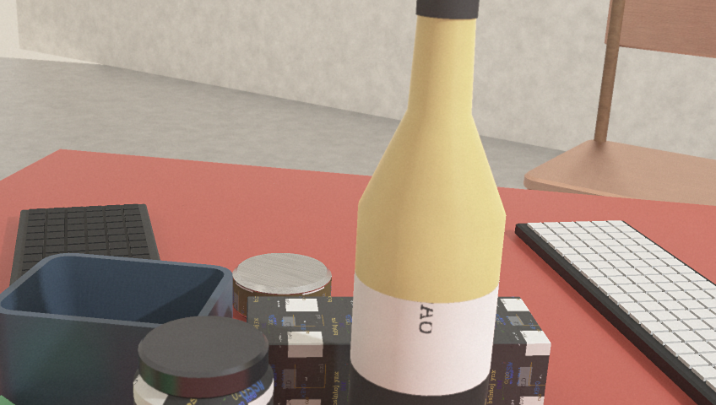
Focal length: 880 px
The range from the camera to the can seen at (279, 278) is 0.740 m.
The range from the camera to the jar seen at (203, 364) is 0.440 m.
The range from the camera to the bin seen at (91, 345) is 0.558 m.
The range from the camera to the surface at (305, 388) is 0.562 m.
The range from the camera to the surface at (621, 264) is 0.858 m.
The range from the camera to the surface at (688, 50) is 1.879 m.
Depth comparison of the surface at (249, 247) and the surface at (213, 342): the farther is the surface at (249, 247).
